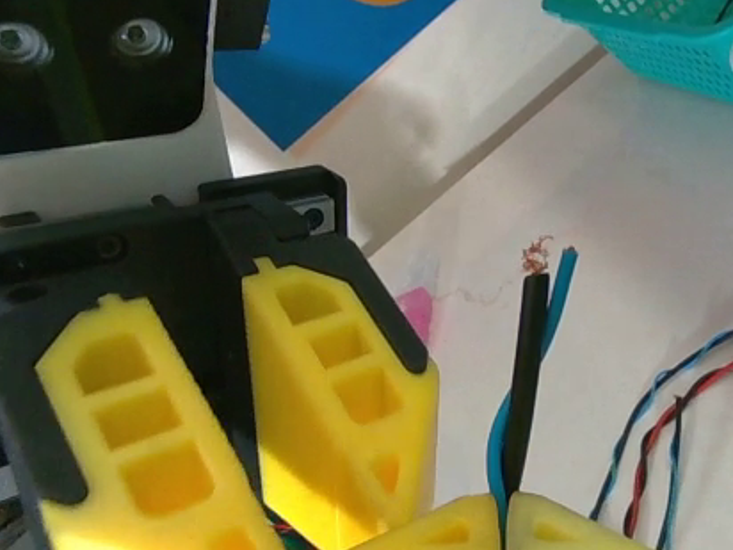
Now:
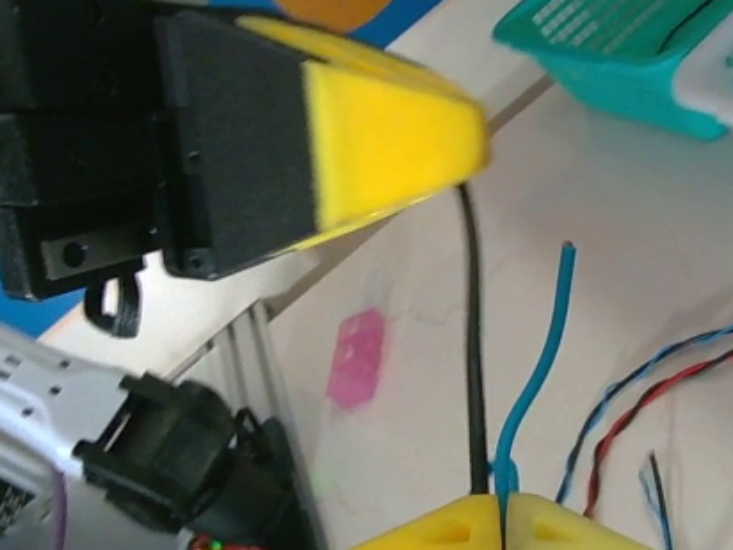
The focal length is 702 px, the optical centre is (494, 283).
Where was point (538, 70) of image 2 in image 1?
[589, 40]
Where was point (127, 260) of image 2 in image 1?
moved
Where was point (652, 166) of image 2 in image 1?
[709, 141]
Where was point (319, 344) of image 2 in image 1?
hidden
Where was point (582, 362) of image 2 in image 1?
[632, 347]
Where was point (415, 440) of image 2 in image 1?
[461, 423]
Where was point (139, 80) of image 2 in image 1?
moved
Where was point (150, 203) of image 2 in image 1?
moved
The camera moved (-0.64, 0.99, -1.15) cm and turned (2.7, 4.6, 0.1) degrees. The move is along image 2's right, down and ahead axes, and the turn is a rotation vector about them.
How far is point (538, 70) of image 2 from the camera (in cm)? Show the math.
In image 1: (589, 40)
Lens distortion: small
Without the rotation = (589, 40) rotated by (-2.7, -4.6, -0.1) degrees = (531, 78)
Disparity in y = 78 - 70 = 8 px, too small to triangulate
Depth ~ 80.6 cm
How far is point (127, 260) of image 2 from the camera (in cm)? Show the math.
In image 1: it moved, so can't triangulate
Depth ~ 17.1 cm
